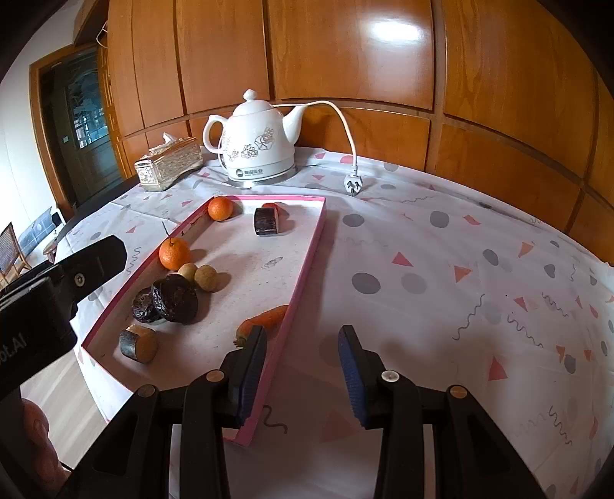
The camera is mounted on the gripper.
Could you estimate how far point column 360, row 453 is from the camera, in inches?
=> 5 in
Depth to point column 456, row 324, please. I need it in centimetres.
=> 19 cm
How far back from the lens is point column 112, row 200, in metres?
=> 0.54 m
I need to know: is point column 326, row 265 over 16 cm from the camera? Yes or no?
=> Yes
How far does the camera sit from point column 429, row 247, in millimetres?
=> 275 mm
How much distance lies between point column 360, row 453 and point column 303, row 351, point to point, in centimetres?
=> 9 cm
